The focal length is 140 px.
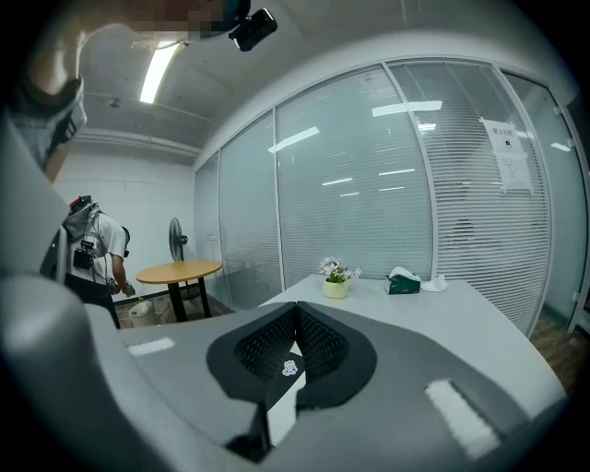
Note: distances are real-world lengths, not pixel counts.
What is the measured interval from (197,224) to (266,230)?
5.789ft

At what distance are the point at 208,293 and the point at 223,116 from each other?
2988 millimetres

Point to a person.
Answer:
(93,250)

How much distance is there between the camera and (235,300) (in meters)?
1.69

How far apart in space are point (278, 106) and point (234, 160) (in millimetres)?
771

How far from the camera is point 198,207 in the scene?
2100 mm

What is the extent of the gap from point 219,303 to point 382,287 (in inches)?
93.18

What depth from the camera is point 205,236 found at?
6.597 ft

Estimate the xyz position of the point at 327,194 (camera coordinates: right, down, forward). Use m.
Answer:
(0.201, -0.274, 0.901)

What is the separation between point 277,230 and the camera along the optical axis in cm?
115.9

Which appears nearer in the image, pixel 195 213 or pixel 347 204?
pixel 347 204

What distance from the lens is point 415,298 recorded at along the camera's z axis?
1.554ft

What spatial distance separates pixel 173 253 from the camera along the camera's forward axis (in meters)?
1.92

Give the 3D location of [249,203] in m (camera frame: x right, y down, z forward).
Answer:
(-0.479, -0.316, 1.328)

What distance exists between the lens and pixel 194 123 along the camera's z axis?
5.848 feet

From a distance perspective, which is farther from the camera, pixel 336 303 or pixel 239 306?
pixel 239 306

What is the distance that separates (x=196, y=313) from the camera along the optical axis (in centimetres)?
165.3
